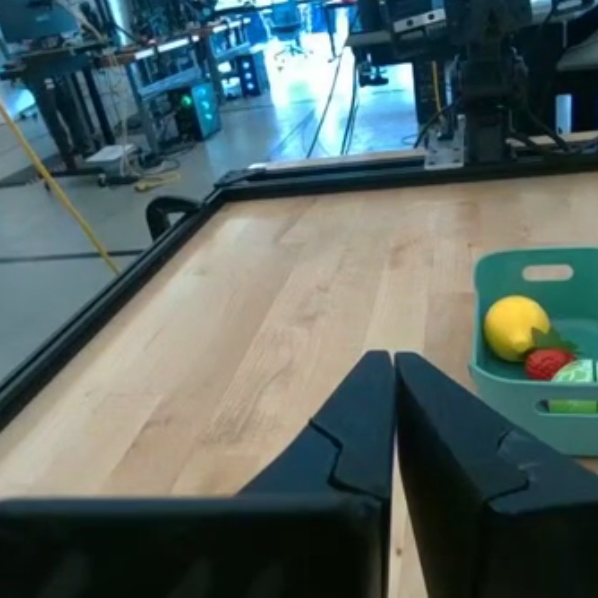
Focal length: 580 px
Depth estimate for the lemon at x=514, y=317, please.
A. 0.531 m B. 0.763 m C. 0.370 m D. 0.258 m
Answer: C.
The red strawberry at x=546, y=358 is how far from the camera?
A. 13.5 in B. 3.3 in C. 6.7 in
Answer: A.
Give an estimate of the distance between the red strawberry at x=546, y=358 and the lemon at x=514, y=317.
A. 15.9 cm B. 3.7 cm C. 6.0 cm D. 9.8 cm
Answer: B.
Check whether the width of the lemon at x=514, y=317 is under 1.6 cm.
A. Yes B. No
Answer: B.
